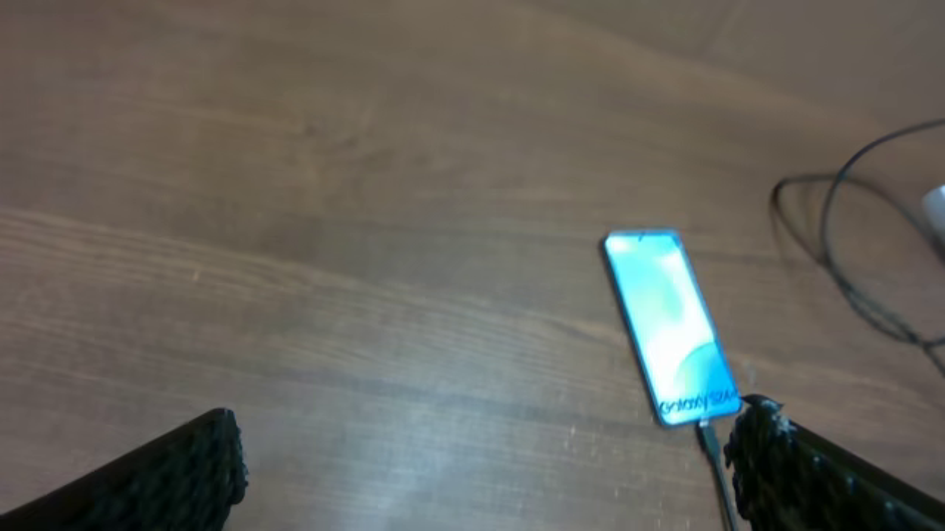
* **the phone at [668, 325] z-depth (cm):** 38.1
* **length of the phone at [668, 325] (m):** 0.159
